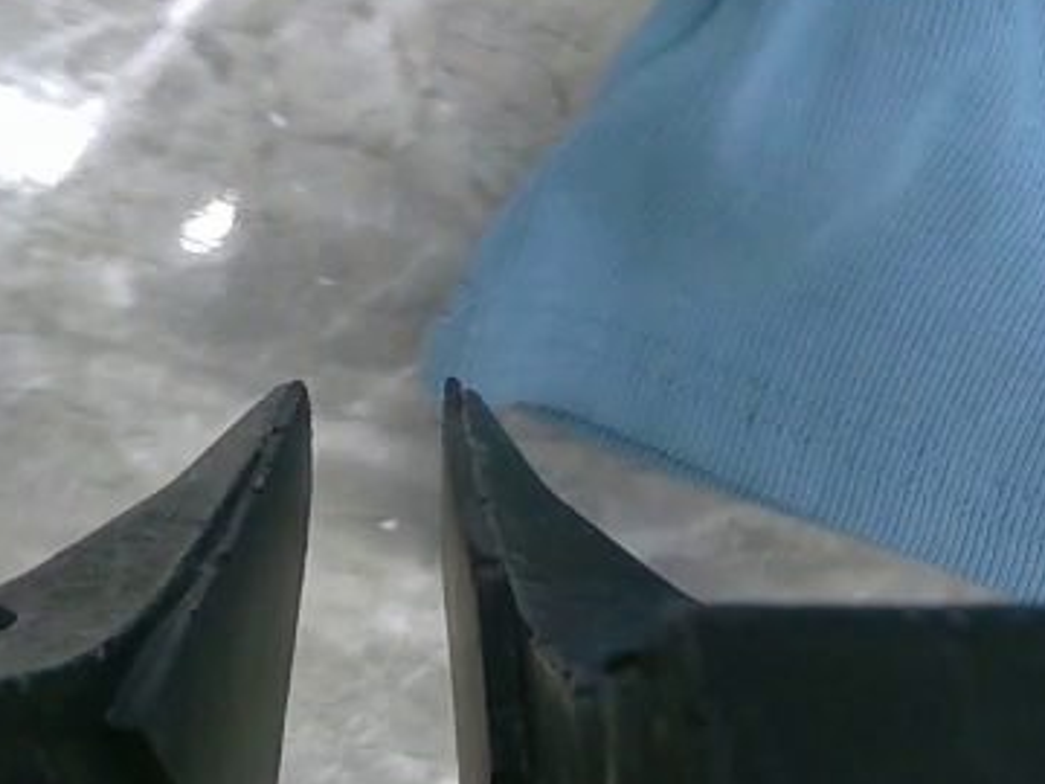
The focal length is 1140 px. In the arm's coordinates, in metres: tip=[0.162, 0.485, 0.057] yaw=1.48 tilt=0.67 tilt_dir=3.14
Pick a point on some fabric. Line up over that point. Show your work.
Fabric: pixel (915, 239)
Spot straight below the gripper: (399, 341)
Offset right in the picture ~ 0.083 m
Offset up in the picture ~ 0.018 m
Picture right, in the arm's axes = (cos(yaw), sin(yaw)) = (cos(1.48), sin(1.48)) = (0.091, 0.996)
Picture up, in the arm's axes = (-sin(yaw), cos(yaw)) = (-0.996, 0.091)
Move = offset right * picture right + offset up * picture up = 0.083 * (0.091, 0.996) + 0.018 * (-0.996, 0.091) = (-0.010, 0.084) m
Goal = tip + move = (0.162, 0.485) + (-0.010, 0.084) = (0.152, 0.569) m
Length of the move = sqrt((-0.010)**2 + 0.084**2) = 0.085 m
Already lined up (within 0.02 m)? 0.085 >= 0.02, so no
